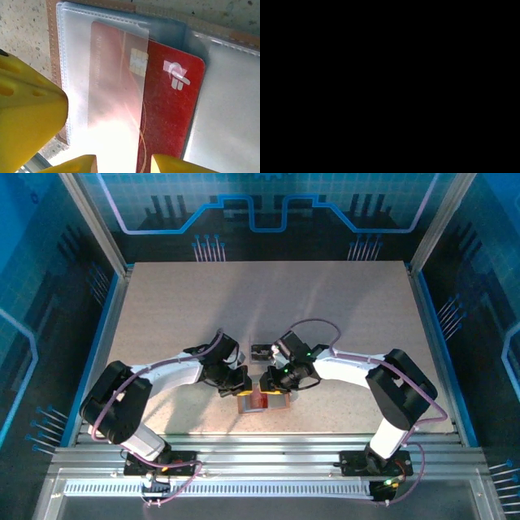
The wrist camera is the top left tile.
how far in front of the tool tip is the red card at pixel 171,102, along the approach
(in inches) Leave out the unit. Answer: 0.7
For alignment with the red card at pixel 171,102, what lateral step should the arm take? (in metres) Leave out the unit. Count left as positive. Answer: -0.019
